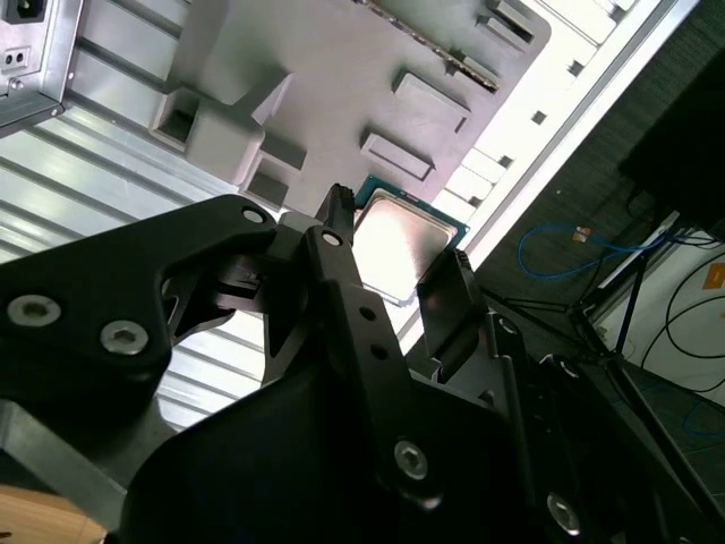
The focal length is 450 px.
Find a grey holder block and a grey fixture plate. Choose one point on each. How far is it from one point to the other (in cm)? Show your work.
Grey holder block: at (411, 90), depth ≈ 31.0 cm
Grey fixture plate: at (348, 57), depth ≈ 30.8 cm
Gap across the image ≈ 4.9 cm
Depth gap = 31.0 − 30.8 = 0.2 cm
Total distance = √(gap across the image² + depth gap²) = √(4.9² + 0.2²) = 4.9 cm
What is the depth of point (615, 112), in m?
1.15
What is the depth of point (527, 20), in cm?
28.1
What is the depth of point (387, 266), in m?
0.15
